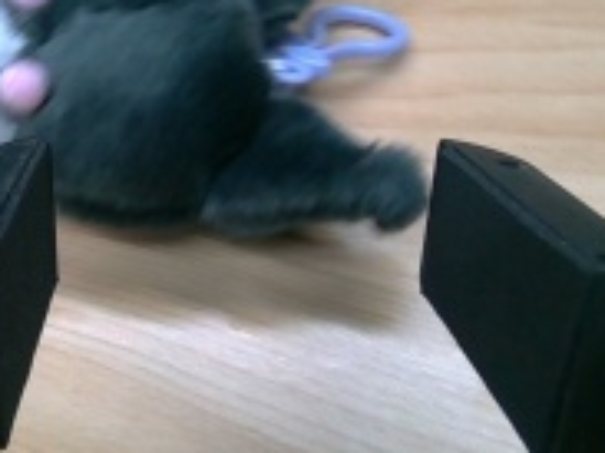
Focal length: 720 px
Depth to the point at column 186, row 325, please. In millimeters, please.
158 mm
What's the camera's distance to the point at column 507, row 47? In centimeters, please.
20.1 cm
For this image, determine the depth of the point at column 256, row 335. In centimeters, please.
15.7 cm
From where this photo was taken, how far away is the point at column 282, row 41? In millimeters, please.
190 mm
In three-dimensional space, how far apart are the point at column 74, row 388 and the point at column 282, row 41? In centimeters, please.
10.2 cm
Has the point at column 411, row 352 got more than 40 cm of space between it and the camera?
no
